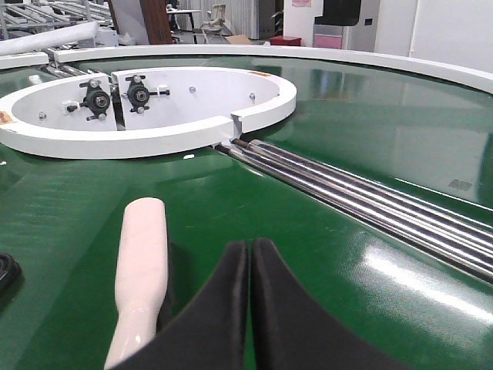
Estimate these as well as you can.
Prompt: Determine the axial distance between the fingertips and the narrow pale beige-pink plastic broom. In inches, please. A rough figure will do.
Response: 6in

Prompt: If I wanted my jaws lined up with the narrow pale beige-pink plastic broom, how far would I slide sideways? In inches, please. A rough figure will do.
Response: Left by 3in

